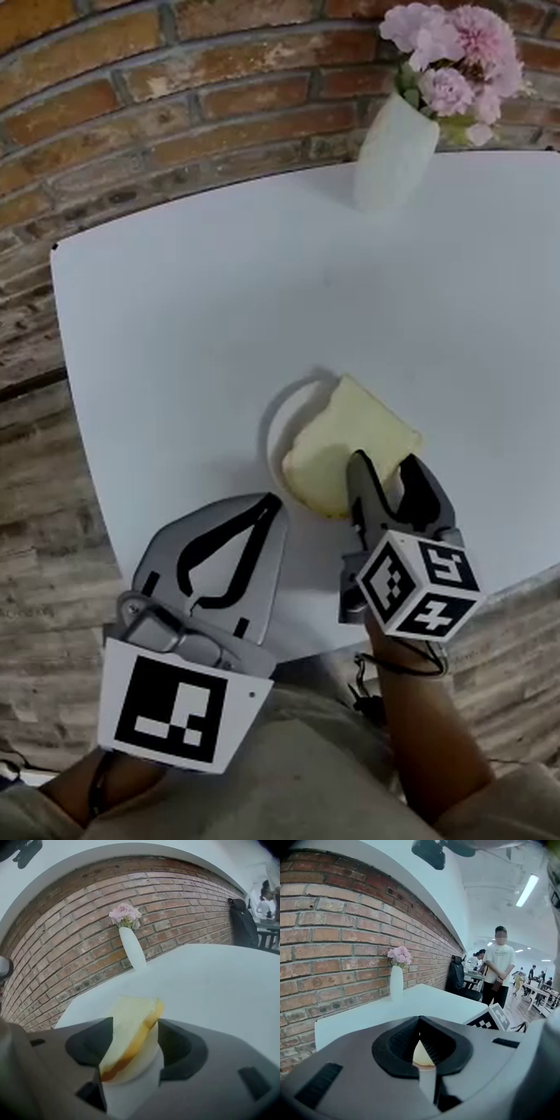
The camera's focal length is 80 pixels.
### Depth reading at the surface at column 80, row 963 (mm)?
The camera is 364 mm from the surface at column 80, row 963.

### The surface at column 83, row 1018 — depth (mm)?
Somewhere near 215 mm.

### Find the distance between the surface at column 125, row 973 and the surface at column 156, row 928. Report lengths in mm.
The distance is about 302 mm.

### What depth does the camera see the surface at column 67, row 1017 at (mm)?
Estimated at 243 mm.

